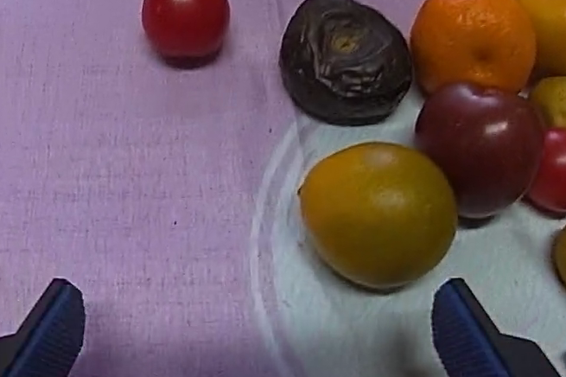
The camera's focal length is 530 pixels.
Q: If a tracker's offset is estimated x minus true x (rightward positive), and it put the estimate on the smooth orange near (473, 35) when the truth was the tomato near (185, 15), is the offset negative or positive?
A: positive
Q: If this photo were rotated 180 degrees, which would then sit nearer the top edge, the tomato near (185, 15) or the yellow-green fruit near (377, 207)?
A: the yellow-green fruit
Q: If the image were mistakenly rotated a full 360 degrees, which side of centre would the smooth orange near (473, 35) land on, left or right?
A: right
